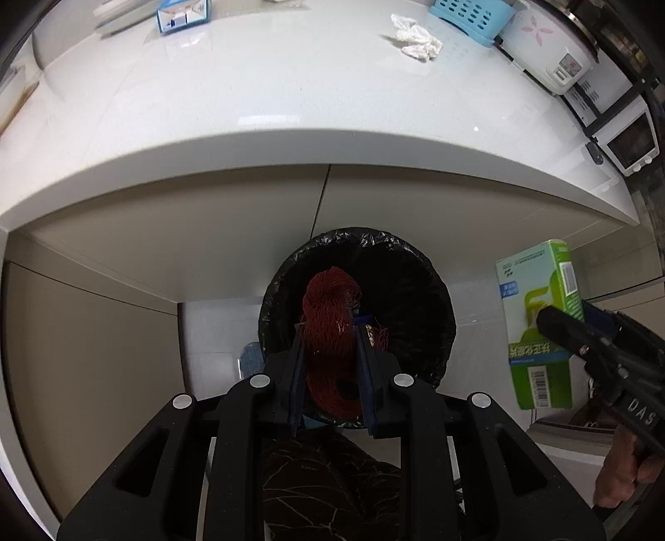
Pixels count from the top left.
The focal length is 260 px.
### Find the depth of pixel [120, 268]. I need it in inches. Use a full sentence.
Along the camera's viewing axis, pixel [120, 268] is 14.4 in out.

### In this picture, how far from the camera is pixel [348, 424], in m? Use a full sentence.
From the lens, pixel [348, 424] is about 0.300 m away.

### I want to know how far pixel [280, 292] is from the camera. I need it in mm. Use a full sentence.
In this image, the depth of pixel [280, 292] is roughly 335 mm.

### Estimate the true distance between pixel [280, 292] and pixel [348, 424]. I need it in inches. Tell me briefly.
Straight-line distance, pixel [280, 292] to pixel [348, 424]: 7.9 in.

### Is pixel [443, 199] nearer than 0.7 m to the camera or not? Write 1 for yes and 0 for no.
1

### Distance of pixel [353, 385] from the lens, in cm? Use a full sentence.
The distance from the camera to pixel [353, 385] is 11.4 cm.

